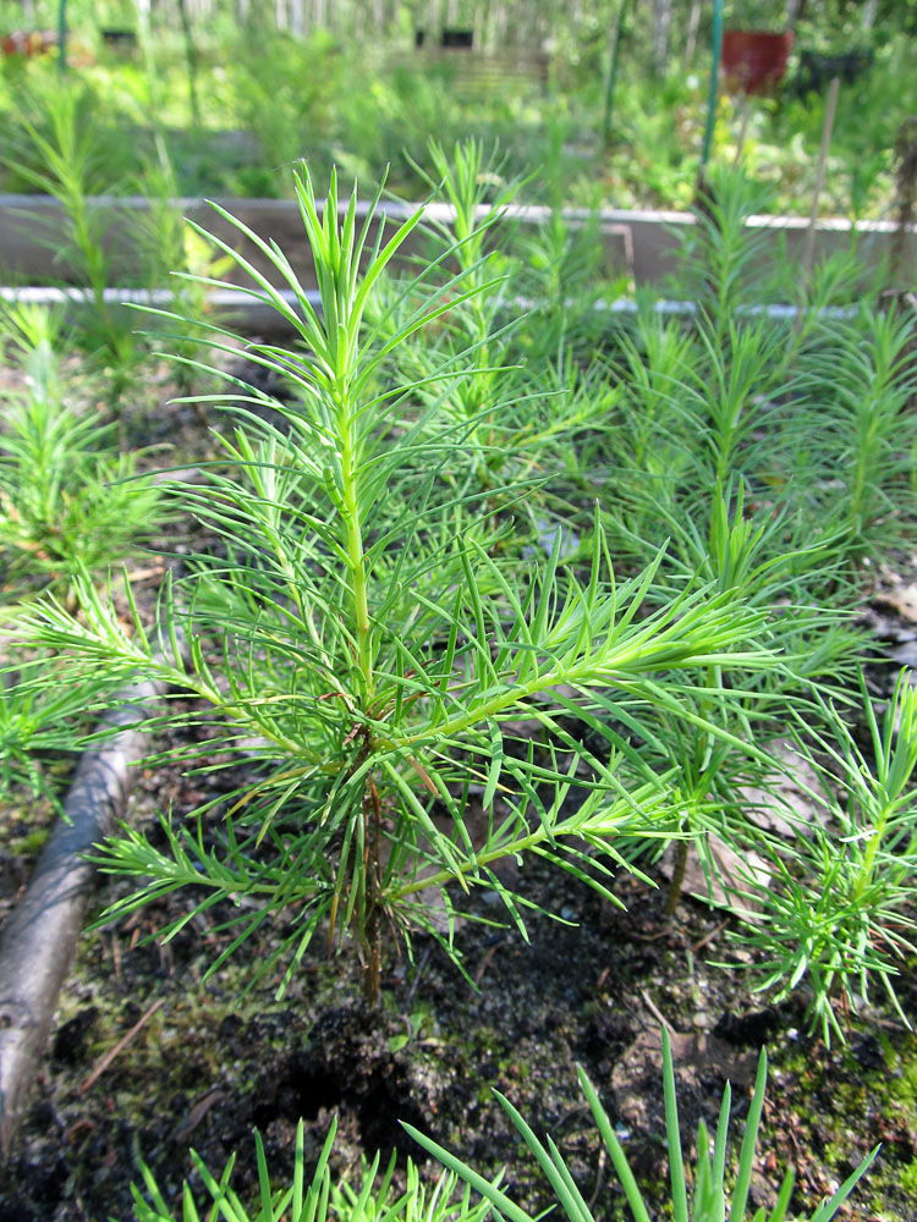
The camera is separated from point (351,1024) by 0.92 m.
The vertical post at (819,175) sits 1.55 m from the camera.
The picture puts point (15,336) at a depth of 1.38 m.
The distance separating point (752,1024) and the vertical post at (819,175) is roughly 1.14 m.
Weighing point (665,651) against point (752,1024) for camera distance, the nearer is point (665,651).
